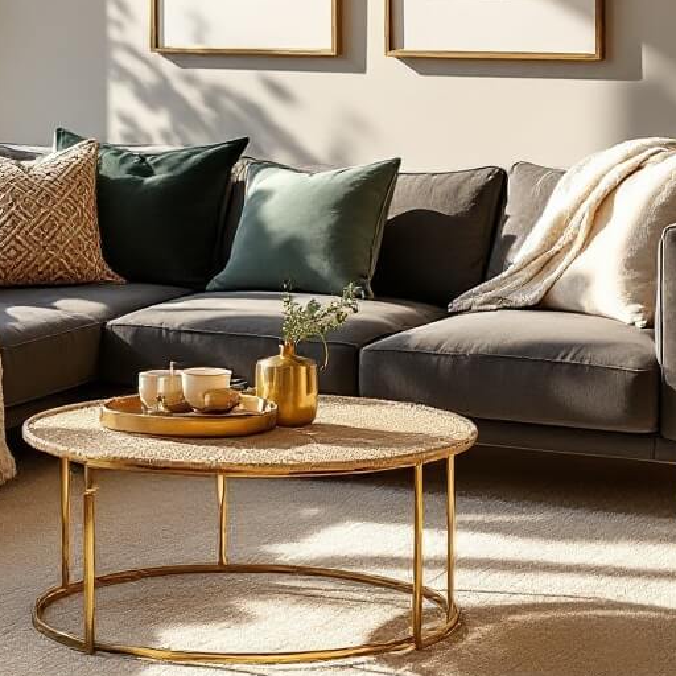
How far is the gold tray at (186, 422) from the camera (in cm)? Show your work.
Endpoints: (99, 420), (275, 414)
True size ≈ 35.0 cm
Size in pixels = √((275 − 99)² + (420 − 414)²) = 176 px
Focal length ≈ 2180 px
Depth = focal length × true size / size in pixels = 2180 × 35.0 / 176 = 433.5 cm
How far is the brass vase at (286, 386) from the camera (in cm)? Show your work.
Endpoints: (286, 345), (286, 427)
True size ≈ 16.7 cm
Size in pixels = 427 − 345 = 82 px
Depth = focal length × true size / size in pixels = 2180 × 16.7 / 82 = 444.0 cm
